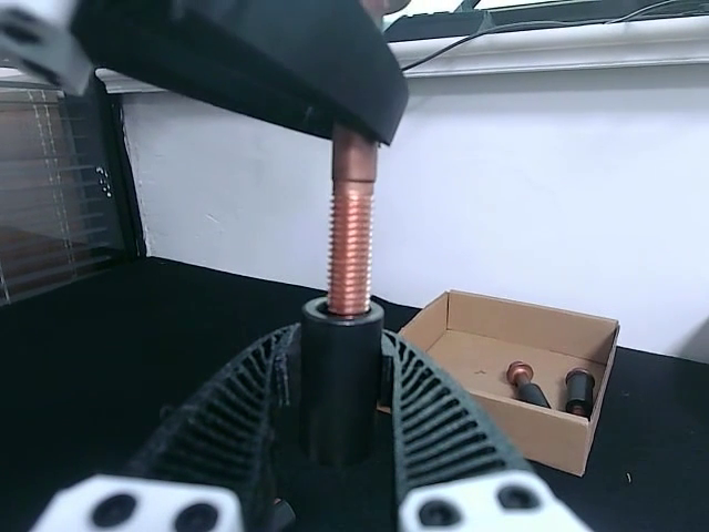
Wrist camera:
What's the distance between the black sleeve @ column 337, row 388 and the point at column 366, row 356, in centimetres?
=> 1.0 centimetres
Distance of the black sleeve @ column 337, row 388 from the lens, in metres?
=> 0.115 metres
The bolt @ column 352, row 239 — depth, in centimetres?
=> 11.3 centimetres
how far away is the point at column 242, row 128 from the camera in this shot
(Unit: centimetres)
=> 58.9 centimetres
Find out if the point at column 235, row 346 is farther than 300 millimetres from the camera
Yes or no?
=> yes
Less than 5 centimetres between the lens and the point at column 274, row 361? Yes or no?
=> no
